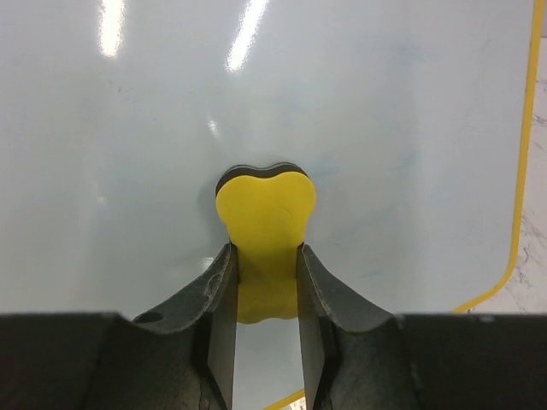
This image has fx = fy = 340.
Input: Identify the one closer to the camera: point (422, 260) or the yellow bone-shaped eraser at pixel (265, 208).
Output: the yellow bone-shaped eraser at pixel (265, 208)
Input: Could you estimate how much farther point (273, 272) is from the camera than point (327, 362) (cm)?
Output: approx. 8.1 centimeters
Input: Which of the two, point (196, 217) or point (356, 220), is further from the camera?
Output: point (356, 220)
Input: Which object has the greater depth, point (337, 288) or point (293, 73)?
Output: point (293, 73)
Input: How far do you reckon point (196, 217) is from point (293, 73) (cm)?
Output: approx. 7.7 centimeters
